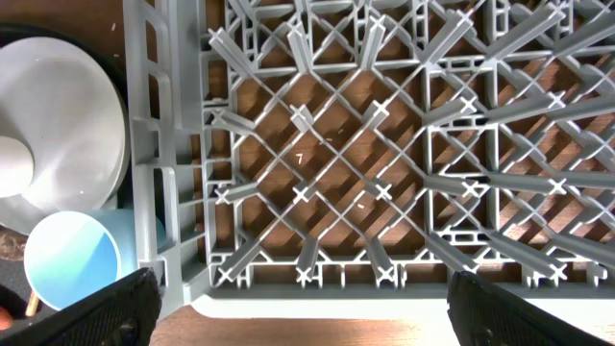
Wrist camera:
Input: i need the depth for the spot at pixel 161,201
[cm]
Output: I'd estimate 25.3 centimetres.
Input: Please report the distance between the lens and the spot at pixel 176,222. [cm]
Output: Its depth is about 24.4 centimetres.
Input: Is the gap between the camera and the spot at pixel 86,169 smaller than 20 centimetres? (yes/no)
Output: No
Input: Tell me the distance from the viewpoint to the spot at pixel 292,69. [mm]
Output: Its depth is about 278 millimetres.
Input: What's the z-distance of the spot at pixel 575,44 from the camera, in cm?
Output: It's 23.8 centimetres away.
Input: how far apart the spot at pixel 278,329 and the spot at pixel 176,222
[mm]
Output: 150 millimetres or so.
